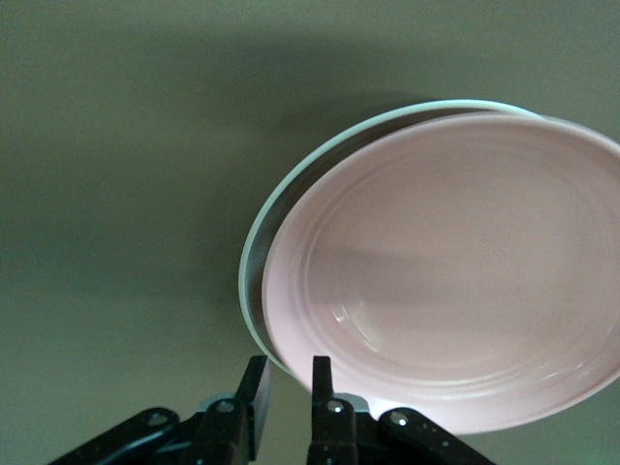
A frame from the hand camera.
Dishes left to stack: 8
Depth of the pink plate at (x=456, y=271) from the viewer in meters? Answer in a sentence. Looking through the camera, the pink plate at (x=456, y=271) is about 0.230 m away.
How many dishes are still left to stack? There are 8 dishes left to stack.
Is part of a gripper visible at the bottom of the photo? Yes, two black gripper fingers are visible there.
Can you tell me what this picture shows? A black two-fingered gripper is next to a pink dish stacked on a pale green one, on a plain greenish-grey surface.
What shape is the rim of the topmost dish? Its rim is round, looking like an oval from this angle.
